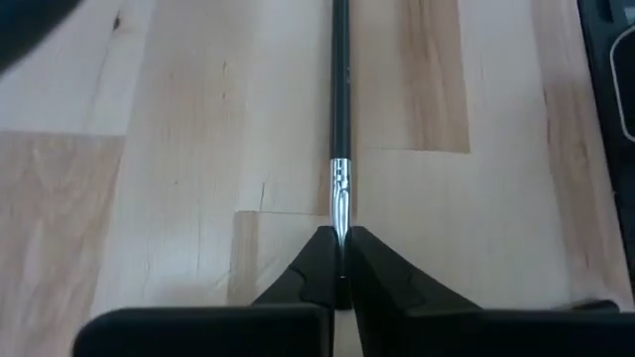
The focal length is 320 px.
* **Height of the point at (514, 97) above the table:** 0.0 centimetres
